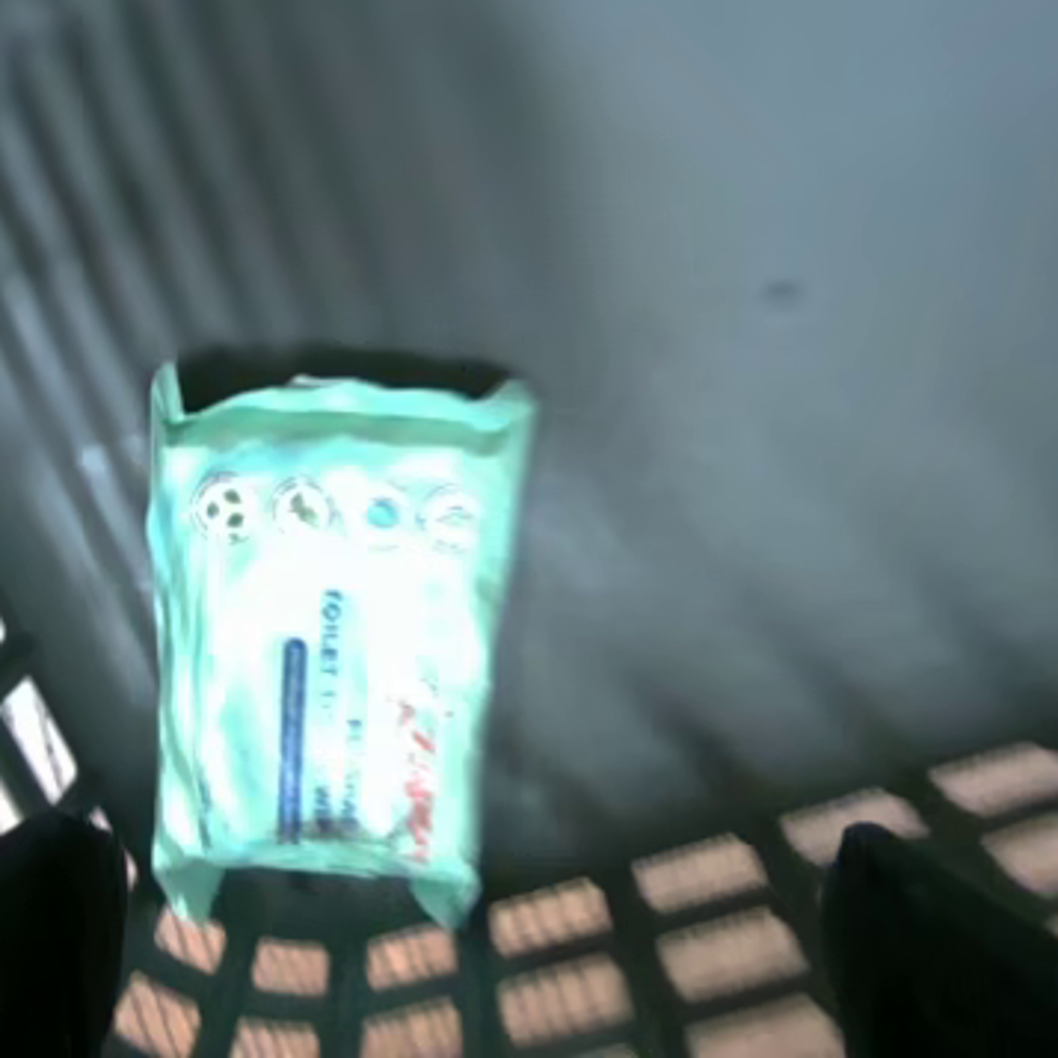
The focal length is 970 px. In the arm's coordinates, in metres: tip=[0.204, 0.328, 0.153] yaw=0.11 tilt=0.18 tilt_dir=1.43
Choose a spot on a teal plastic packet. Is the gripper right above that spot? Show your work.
Teal plastic packet: at (333, 481)
Going straight down, the gripper lands at: (438, 537)
Gap right in the image ≈ -0.022 m
Gap up in the image ≈ 0.012 m
Image right, in the arm's axes = (cos(yaw), sin(yaw)) = (cos(0.11), sin(0.11)) = (0.994, 0.110)
Image up, in the arm's axes = (-sin(yaw), cos(yaw)) = (-0.110, 0.994)
Move = gap right * image right + gap up * image up = -0.022 * (0.994, 0.110) + 0.012 * (-0.110, 0.994) = (-0.023, 0.010) m
Goal = tip + move = (0.204, 0.328) + (-0.023, 0.010) = (0.181, 0.338) m
Distance to move = sqrt((-0.023)^2 + 0.010^2) = 0.025 m
Lined up (within 0.02 m)? 0.025 >= 0.02, so no
